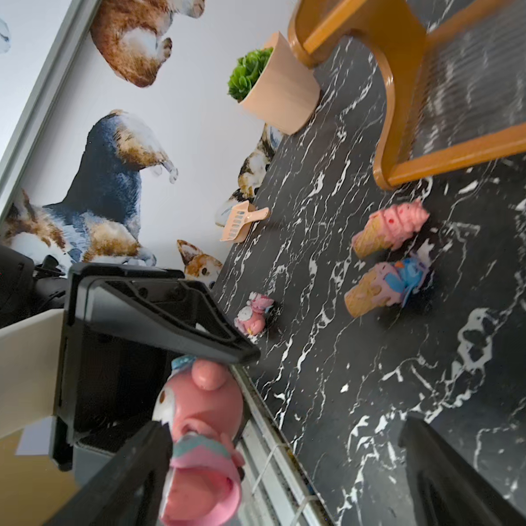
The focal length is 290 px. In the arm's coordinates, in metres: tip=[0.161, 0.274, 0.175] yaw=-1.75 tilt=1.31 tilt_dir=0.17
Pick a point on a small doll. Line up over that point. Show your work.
Small doll: at (254, 314)
Where the gripper would land: (503, 475)
Offset right in the image ≈ -0.241 m
Offset up in the image ≈ 0.196 m
Image right, in the arm's axes = (cos(yaw), sin(yaw)) = (cos(-1.75), sin(-1.75)) = (-0.178, -0.984)
Image up, in the arm's axes = (-sin(yaw), cos(yaw)) = (0.984, -0.178)
Move = offset right × image right + offset up × image up = -0.241 × (-0.178, -0.984) + 0.196 × (0.984, -0.178) = (0.236, 0.202) m
New position = tip + move = (0.161, 0.274) + (0.236, 0.202) = (0.397, 0.476) m
Length of the move = √(0.236² + 0.202²) = 0.311 m
Lined up to begin with (within 0.02 m)? 0.311 ≥ 0.02, so no
